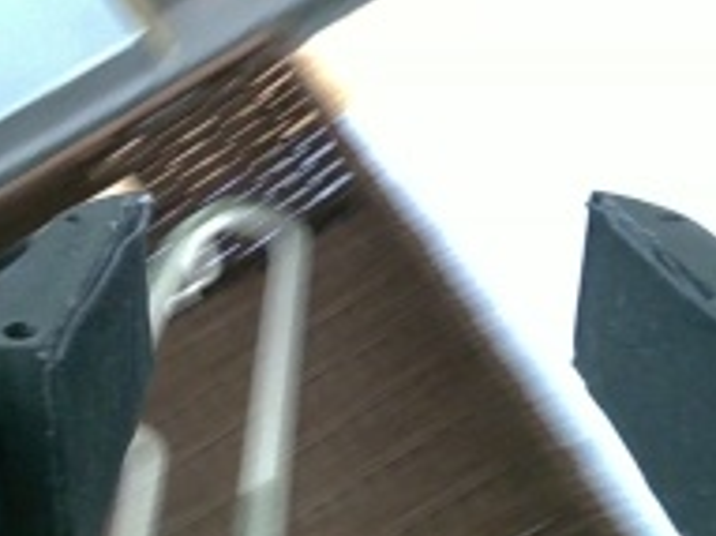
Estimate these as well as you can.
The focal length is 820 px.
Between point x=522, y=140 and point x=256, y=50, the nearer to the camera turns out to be point x=256, y=50.
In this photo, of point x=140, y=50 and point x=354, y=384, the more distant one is point x=140, y=50.
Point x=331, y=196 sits 407 millimetres from the camera.
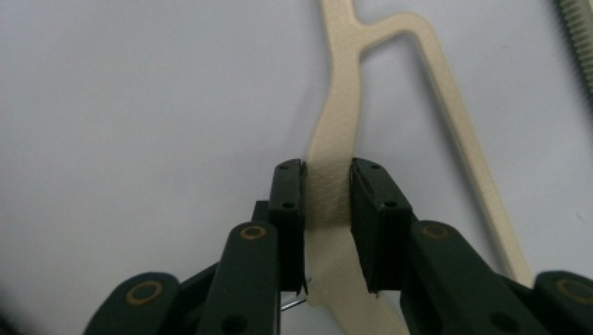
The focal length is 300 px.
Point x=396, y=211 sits 73 millimetres from the camera.
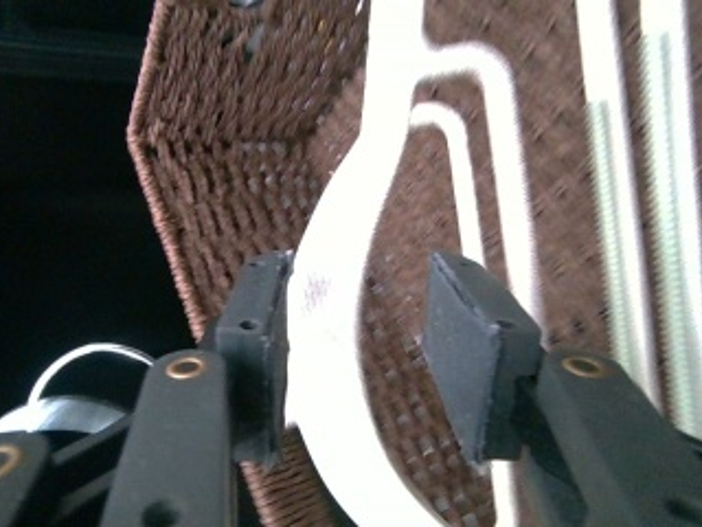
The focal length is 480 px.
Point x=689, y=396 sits 178 millimetres from the camera.
